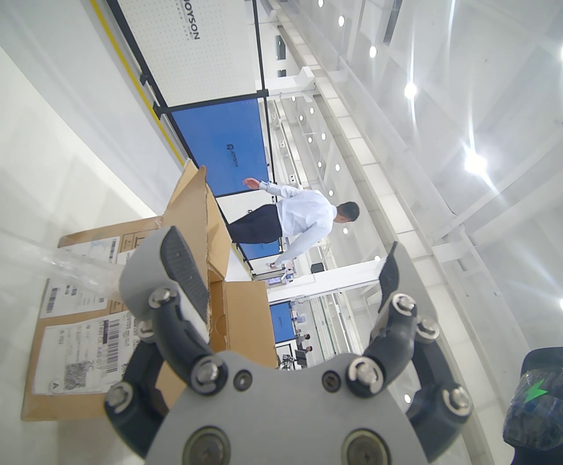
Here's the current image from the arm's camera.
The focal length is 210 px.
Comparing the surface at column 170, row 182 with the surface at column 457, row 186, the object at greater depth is the surface at column 457, row 186.
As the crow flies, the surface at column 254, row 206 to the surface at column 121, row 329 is 3.6 metres.
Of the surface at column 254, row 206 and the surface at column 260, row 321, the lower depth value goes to the surface at column 260, row 321.
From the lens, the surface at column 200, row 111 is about 2.2 metres away.
